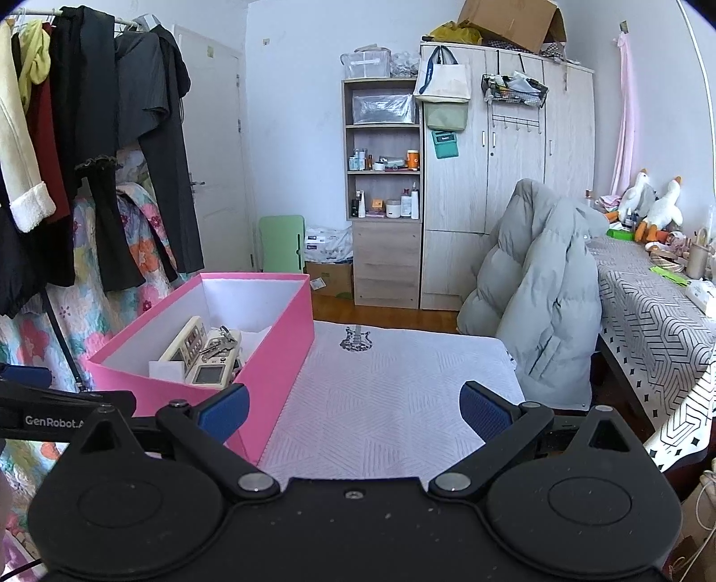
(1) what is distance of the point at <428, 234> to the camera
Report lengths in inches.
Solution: about 77.7 inches
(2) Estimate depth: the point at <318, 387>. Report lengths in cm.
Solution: about 42.4 centimeters
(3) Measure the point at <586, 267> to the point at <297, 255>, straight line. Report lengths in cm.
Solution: about 212.0 centimeters
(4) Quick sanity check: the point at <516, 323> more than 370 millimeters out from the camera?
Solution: yes
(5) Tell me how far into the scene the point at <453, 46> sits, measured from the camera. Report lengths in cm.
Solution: about 138.6 centimeters
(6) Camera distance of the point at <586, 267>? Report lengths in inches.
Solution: about 27.4 inches
